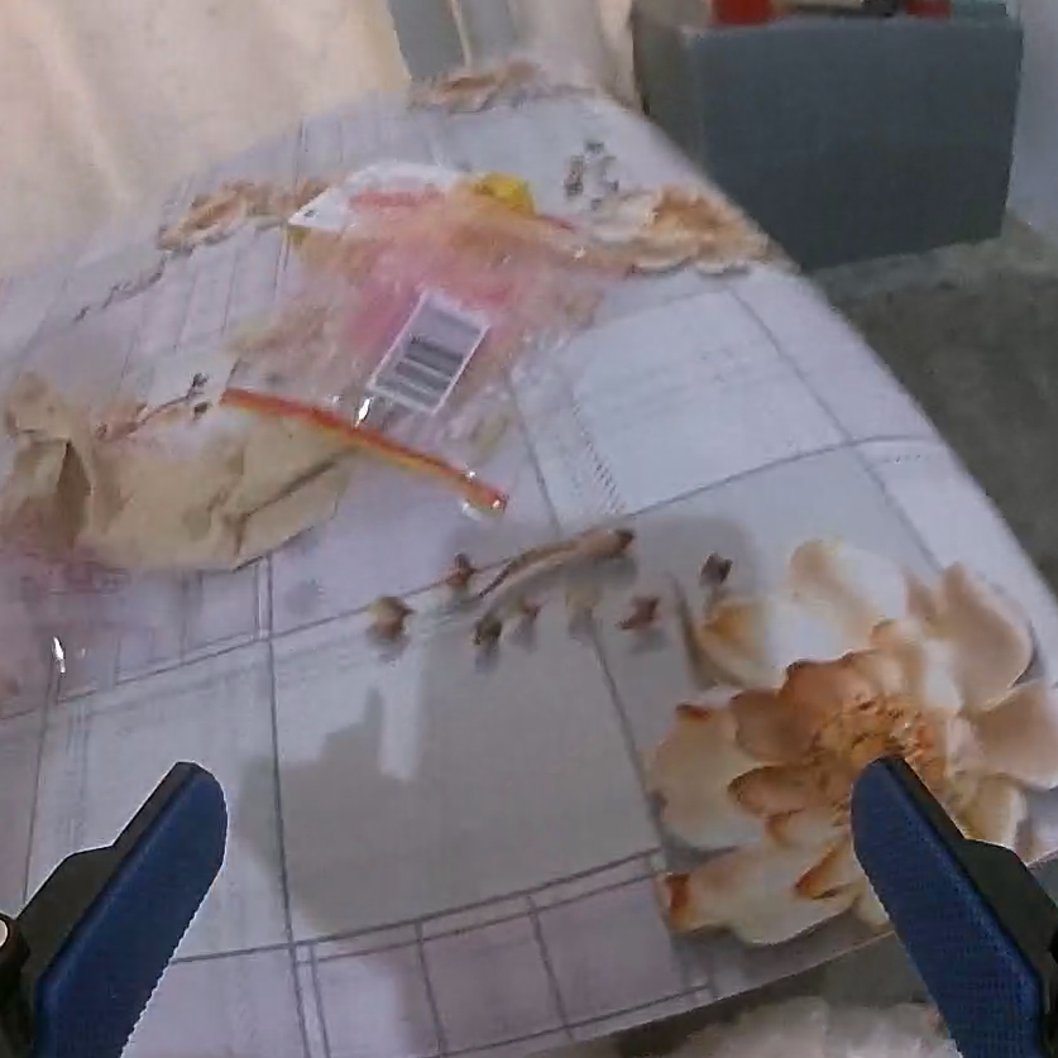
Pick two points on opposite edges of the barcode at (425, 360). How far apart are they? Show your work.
Real size ≈ 4.2 cm
Opposite edges: (401, 403), (455, 309)
Size in the image = √((455 - 401)² + (403 - 309)²) = 108 px
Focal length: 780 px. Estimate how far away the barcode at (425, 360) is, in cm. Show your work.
Depth = focal length × real size / size in the image = 780 × 4.2 / 108 = 30.3 cm
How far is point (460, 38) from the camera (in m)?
0.919
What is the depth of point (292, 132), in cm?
58.2
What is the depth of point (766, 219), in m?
1.030
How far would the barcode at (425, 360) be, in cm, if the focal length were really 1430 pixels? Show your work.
Depth = focal length × real size / size in the image = 1430 × 4.2 / 108 = 55.6 cm
